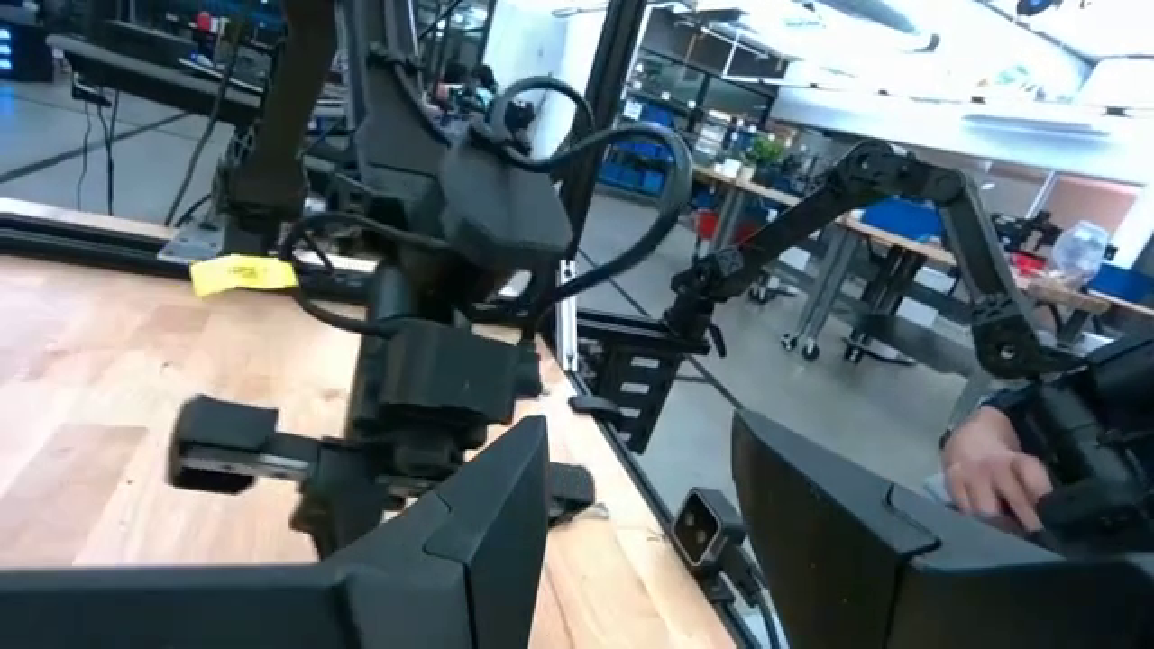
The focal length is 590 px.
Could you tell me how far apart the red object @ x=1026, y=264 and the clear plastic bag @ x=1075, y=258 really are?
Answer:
The Euclidean distance from the red object @ x=1026, y=264 to the clear plastic bag @ x=1075, y=258 measures 0.229 m.
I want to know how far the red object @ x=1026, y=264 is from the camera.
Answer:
Along the camera's viewing axis, the red object @ x=1026, y=264 is 3.319 m out.
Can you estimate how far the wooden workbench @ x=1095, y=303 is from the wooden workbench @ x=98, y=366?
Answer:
The Euclidean distance from the wooden workbench @ x=98, y=366 to the wooden workbench @ x=1095, y=303 measures 4.145 m.
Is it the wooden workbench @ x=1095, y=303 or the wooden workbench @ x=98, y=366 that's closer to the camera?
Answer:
Of the wooden workbench @ x=98, y=366 and the wooden workbench @ x=1095, y=303, the one nearer the lens is the wooden workbench @ x=98, y=366.
